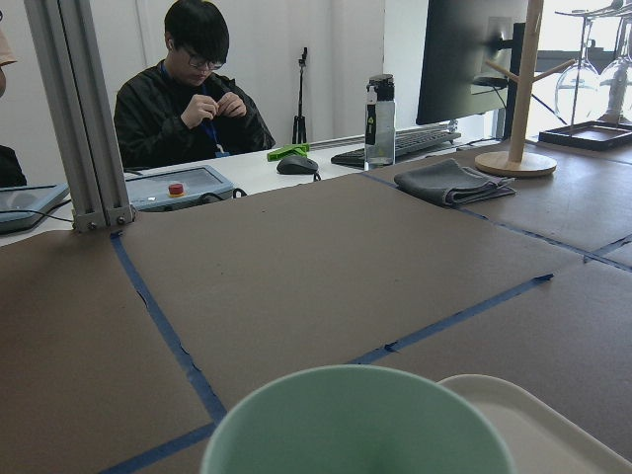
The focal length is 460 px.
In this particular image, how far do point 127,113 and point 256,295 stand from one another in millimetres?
1273

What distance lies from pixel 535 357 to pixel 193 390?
23.6 cm

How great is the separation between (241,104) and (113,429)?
4.856 ft

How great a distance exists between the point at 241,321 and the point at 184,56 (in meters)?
1.313

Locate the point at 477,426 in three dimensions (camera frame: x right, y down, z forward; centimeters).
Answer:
(5.9, 6.8, 16.7)

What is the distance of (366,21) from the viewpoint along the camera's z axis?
220.3 centimetres

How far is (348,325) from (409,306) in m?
0.058

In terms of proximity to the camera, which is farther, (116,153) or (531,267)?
(116,153)

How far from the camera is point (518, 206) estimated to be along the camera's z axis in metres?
0.600

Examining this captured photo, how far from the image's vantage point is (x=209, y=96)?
1.598 metres

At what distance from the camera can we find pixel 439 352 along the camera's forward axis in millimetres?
331

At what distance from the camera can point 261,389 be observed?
17.7cm

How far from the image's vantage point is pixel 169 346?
349mm

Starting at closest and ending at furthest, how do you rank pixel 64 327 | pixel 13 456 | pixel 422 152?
pixel 13 456 → pixel 64 327 → pixel 422 152

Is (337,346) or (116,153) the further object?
(116,153)

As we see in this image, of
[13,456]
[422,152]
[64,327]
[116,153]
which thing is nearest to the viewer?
[13,456]

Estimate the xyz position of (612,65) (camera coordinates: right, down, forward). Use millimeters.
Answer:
(644, -378, 992)

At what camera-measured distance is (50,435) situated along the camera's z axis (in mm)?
271

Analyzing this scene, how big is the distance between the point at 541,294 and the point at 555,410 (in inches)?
5.67

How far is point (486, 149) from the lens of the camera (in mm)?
905

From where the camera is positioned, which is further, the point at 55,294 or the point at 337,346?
the point at 55,294

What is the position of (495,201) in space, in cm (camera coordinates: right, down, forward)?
(24.3, -5.1, 62.4)

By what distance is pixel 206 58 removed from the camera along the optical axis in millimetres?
1468
